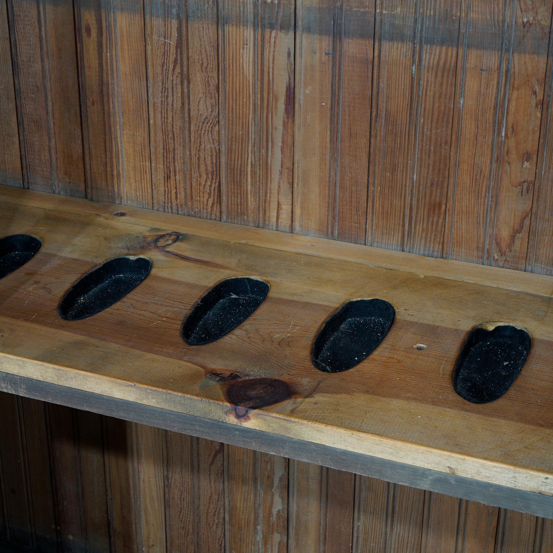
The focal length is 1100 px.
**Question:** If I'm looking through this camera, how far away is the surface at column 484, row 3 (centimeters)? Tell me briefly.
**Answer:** Estimated at 109.6 centimeters.

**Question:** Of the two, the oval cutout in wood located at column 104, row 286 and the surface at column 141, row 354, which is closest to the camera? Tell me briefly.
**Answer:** It looks like the surface at column 141, row 354 is nearer.

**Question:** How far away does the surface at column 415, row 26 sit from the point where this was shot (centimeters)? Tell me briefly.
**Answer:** The camera is 112.8 centimeters from the surface at column 415, row 26.

